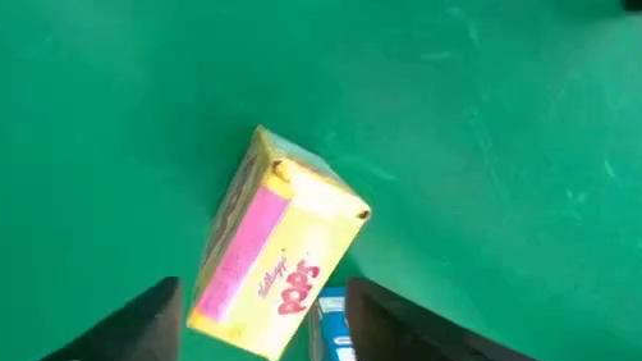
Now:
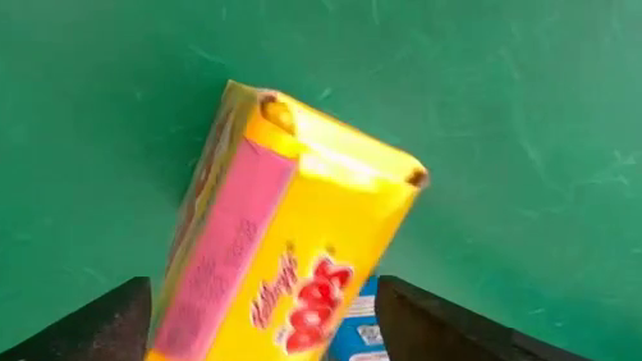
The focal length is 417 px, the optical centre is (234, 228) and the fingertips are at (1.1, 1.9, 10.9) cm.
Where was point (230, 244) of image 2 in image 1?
[247, 247]
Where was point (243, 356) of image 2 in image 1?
[251, 316]
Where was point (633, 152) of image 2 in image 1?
[583, 191]
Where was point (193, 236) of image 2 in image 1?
[226, 239]
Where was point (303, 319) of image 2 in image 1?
[289, 295]
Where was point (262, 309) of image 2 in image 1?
[264, 287]
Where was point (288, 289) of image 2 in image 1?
[280, 276]
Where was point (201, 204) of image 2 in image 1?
[231, 220]
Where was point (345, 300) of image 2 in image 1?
[316, 285]
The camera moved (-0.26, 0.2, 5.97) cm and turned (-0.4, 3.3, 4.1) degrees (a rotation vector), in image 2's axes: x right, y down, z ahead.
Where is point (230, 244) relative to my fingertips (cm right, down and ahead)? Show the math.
Same point in image 1: (247, 247)
Lens distortion: small
With the camera's turn undone = (247, 247) rotated by (0.4, -3.3, -4.1) degrees = (224, 244)
Disparity in x = 224 − 230 = -6 px, too small to triangulate
Estimated depth ≈ 8.8 cm
Right of the camera = (x − centre x) × depth ÷ focal length = (230 − 234) × 8.8 ÷ 417 = -0.1 cm
Down from the camera = (y − centre y) × depth ÷ focal length = (244 − 228) × 8.8 ÷ 417 = 0.3 cm
From the fingertips = (right, down, depth) − fingertips = (-0.1, 0.3, 8.8) − (1.1, 1.9, 10.9) = (-1.2, -1.6, -2.1) cm
Would closing now pinch that exact spot? no
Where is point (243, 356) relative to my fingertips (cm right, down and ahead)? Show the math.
Same point in image 1: (251, 316)
Lens distortion: small
With the camera's turn undone = (251, 316) rotated by (0.4, -3.3, -4.1) degrees = (233, 312)
Disparity in y = 312 − 356 = -44 px
Pixels from centre = 312 − 228 = 84 px
Depth = (focal length × move down − pixels from centre × move ahead) ÷ disparity = (417 × 0.2 − 84 × 5.97) ÷ (-44) = (83.4 − 501.48) ÷ (-44) = -418.08 ÷ (-44) = 9.5 cm
Right of the camera = (x − centre x) × depth ÷ focal length = (243 − 234) × 9.5 ÷ 417 = 0.2 cm
Down from the camera = (y − centre y) × depth ÷ focal length = (356 − 228) × 9.5 ÷ 417 = 2.9 cm
From the fingertips = (right, down, depth) − fingertips = (0.2, 2.9, 9.5) − (1.1, 1.9, 10.9) = (-0.9, 1.0, -1.4) cm
Would closing now pinch that exact spot? yes
